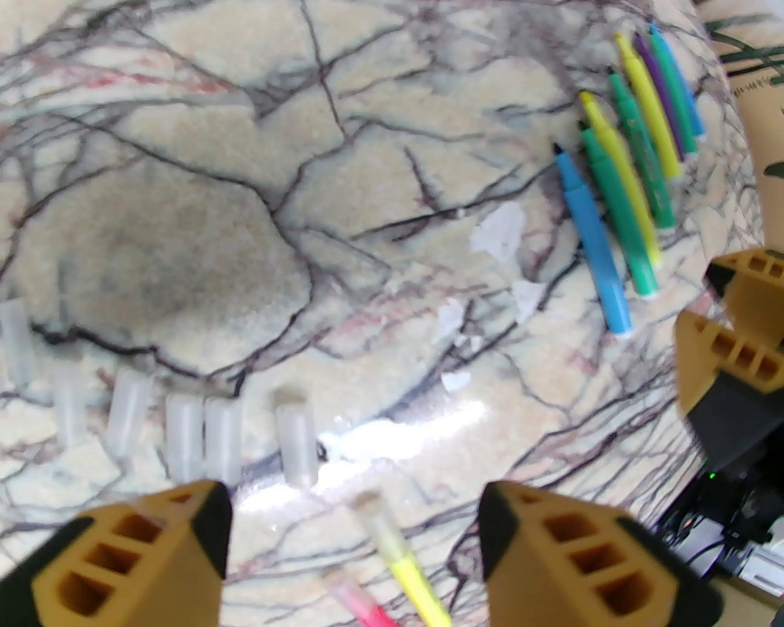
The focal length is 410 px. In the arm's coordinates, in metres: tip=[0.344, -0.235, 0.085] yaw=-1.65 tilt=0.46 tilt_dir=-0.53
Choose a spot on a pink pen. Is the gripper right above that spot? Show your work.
Pink pen: pixel (361, 606)
Where the gripper would land: (294, 399)
Gap right in the image ≈ 0.030 m
Gap up in the image ≈ -0.127 m
Image right, in the arm's axes = (cos(yaw), sin(yaw)) = (cos(-1.65), sin(-1.65)) = (-0.079, -0.997)
Image up, in the arm's axes = (-sin(yaw), cos(yaw)) = (0.997, -0.079)
Move = gap right × image right + gap up × image up = 0.030 × (-0.079, -0.997) + (-0.127) × (0.997, -0.079) = (-0.129, -0.020) m
New position = tip + move = (0.344, -0.235) + (-0.129, -0.020) = (0.215, -0.255) m
Distance to move = √((-0.129)² + (-0.020)²) = 0.131 m
Lined up (within 0.02 m)? 0.131 ≥ 0.02, so no
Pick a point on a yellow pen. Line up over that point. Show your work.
Yellow pen: pixel (409, 572)
Where the gripper would land: (294, 399)
Gap right in the image ≈ 0.055 m
Gap up in the image ≈ -0.103 m
Image right, in the arm's axes = (cos(yaw), sin(yaw)) = (cos(-1.65), sin(-1.65)) = (-0.079, -0.997)
Image up, in the arm's axes = (-sin(yaw), cos(yaw)) = (0.997, -0.079)
Move = gap right × image right + gap up × image up = 0.055 × (-0.079, -0.997) + (-0.103) × (0.997, -0.079) = (-0.107, -0.047) m
New position = tip + move = (0.344, -0.235) + (-0.107, -0.047) = (0.237, -0.282) m
Distance to move = √((-0.107)² + (-0.047)²) = 0.117 m
Lined up before moving (within 0.02 m)? 0.117 ≥ 0.02, so no
